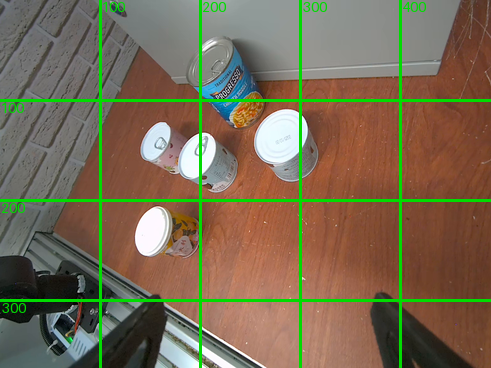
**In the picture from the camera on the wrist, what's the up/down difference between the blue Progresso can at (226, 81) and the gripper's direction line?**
up by 73 mm

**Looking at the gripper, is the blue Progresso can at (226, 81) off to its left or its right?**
left

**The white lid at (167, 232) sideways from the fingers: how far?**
left by 136 mm

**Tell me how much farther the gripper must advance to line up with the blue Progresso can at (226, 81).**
275 mm

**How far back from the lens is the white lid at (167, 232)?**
297 mm

